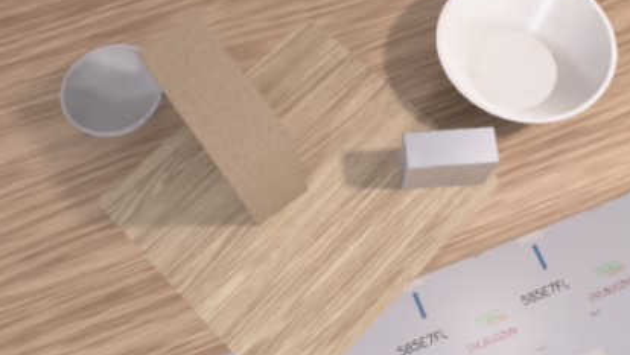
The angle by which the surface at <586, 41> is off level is 56°.
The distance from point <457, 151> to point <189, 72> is 214 mm.
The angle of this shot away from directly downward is 19°.
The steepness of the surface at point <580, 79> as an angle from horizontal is 56°.
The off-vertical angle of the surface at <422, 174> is 1°.
